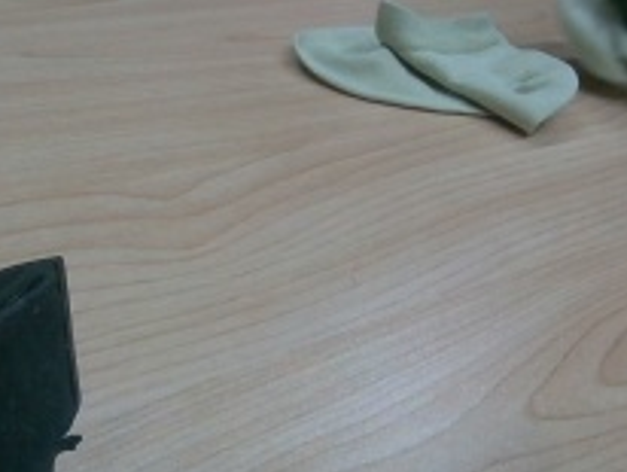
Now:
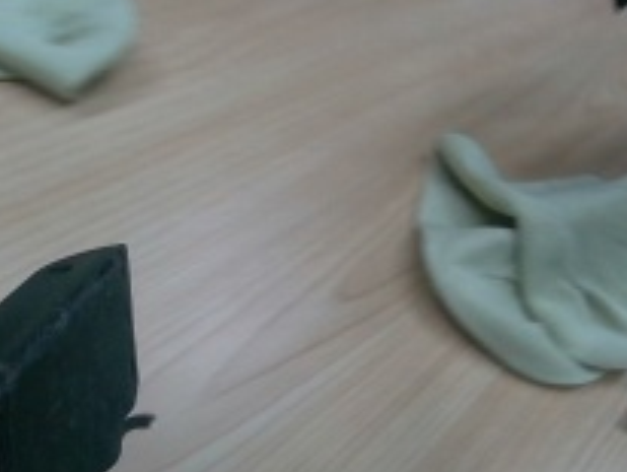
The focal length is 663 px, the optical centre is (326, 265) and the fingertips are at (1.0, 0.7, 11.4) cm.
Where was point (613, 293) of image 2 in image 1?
out of view
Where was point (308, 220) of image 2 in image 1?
out of view
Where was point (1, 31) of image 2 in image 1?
[481, 81]
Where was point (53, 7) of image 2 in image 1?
[511, 68]
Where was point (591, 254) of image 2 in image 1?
out of view
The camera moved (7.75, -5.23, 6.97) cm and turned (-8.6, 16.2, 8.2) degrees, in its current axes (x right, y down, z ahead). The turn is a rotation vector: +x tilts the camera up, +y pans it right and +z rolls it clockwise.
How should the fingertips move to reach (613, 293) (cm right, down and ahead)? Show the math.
In image 1: out of view, so can't triangulate
Depth by eye ≈ 20.9 cm
Right of the camera = (x - centre x) × depth / focal length = (613 - 326) × 20.9 / 663 = 9.0 cm
Down from the camera = (y - centre y) × depth / focal length = (293 - 265) × 20.9 / 663 = 0.9 cm
Offset = (right, down, depth) - fingertips = (9.0, 0.9, 20.9) - (1.0, 0.7, 11.4) = (8.0, 0.2, 9.5) cm
Would the fingertips close on that exact spot? no
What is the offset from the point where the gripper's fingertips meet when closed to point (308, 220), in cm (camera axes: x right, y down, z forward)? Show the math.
In image 1: out of view, so can't triangulate
Depth by eye ≈ 20.9 cm
Right of the camera = (x - centre x) × depth / focal length = (308 - 326) × 20.9 / 663 = -0.6 cm
Down from the camera = (y - centre y) × depth / focal length = (220 - 265) × 20.9 / 663 = -1.4 cm
Offset = (right, down, depth) - fingertips = (-0.6, -1.4, 20.9) - (1.0, 0.7, 11.4) = (-1.6, -2.1, 9.5) cm
Would the fingertips close on that exact spot? no
